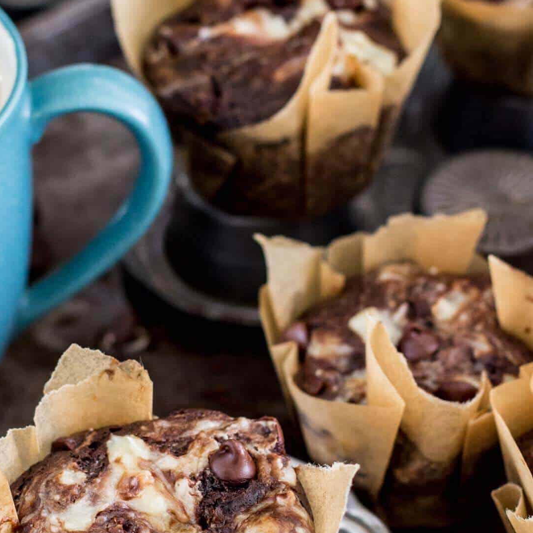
- nearer to lens (the mug handle / the point at [96, 510]): the point at [96, 510]
- lens-to-point at [407, 326] distance: 39.4 centimetres
- the point at [209, 93] distance from viewpoint: 42.4 centimetres
